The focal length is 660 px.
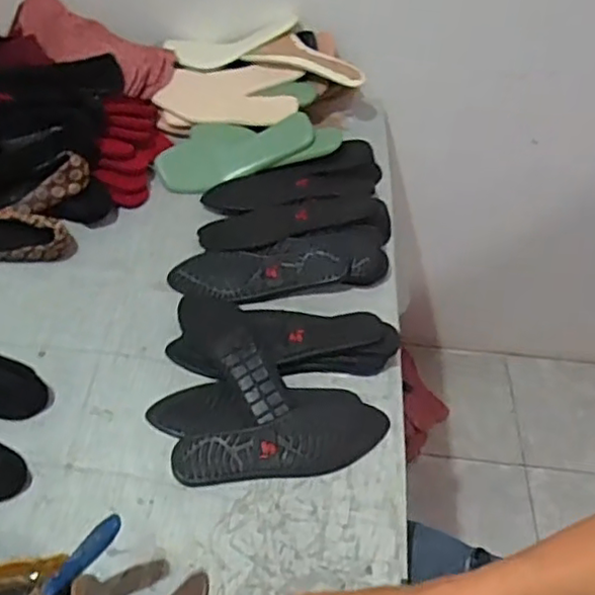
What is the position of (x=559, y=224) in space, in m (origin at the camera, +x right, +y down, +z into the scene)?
(0.611, -0.174, 1.599)

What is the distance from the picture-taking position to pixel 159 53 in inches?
42.04

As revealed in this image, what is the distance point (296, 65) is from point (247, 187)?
235 millimetres

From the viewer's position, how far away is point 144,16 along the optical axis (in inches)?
51.14

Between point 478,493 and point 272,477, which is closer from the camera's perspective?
point 272,477

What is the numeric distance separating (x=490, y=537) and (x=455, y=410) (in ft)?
1.114

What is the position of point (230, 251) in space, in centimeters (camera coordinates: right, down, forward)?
(-9.2, -6.3, 89.6)

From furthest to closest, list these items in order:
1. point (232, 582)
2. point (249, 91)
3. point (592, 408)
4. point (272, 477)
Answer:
point (592, 408) → point (249, 91) → point (272, 477) → point (232, 582)

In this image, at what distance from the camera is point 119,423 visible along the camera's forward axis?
0.752 metres

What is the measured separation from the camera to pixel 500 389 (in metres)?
1.771

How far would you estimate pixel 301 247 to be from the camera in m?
0.900

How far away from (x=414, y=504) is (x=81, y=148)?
1.056 m

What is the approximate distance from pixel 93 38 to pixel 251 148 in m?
0.355

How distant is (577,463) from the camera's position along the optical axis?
164.1cm

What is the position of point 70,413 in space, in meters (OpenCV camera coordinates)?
(-0.263, 0.133, 0.752)

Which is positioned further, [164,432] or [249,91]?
[249,91]

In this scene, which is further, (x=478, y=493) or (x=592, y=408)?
(x=592, y=408)

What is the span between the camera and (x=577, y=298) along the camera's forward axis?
1.752 meters

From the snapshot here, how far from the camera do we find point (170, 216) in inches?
37.53

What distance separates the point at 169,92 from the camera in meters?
1.062

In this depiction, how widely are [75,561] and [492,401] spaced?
1.368 metres

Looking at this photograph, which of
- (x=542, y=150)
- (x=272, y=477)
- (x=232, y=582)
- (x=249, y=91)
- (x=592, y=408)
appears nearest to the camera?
(x=232, y=582)

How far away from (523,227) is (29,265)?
1.154 metres
